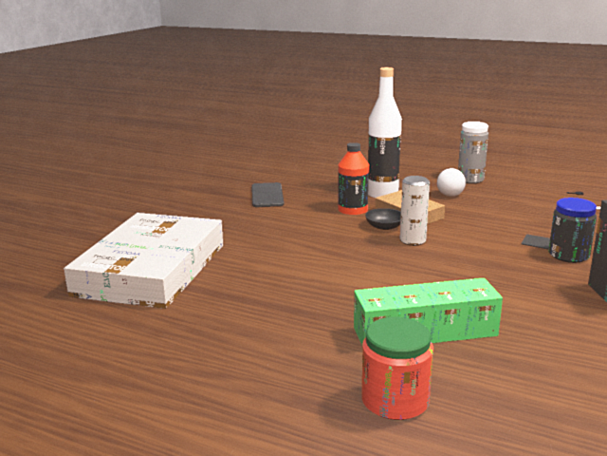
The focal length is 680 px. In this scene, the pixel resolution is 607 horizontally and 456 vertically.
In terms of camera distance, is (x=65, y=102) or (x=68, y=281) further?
(x=65, y=102)

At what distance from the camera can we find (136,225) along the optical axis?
1342 millimetres

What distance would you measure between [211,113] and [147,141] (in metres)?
0.402

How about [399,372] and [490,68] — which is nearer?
[399,372]

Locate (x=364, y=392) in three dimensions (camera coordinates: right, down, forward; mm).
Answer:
(80, 215, 883)

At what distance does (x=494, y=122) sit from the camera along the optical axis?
90.81 inches

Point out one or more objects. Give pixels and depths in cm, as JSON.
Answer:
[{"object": "jar", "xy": [396, 368], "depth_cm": 83.3}]

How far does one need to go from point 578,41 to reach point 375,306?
3628mm

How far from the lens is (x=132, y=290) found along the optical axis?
1.149m

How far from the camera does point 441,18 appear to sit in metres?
4.355

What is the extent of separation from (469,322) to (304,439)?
0.338 m

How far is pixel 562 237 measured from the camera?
127.3 centimetres

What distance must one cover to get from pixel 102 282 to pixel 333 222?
0.537m

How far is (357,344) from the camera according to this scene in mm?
1036

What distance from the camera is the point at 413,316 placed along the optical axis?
1.011 meters

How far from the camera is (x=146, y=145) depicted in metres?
2.093

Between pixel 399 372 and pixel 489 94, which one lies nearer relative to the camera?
pixel 399 372

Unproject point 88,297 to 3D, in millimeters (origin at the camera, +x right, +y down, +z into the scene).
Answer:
(-374, 121, 1180)
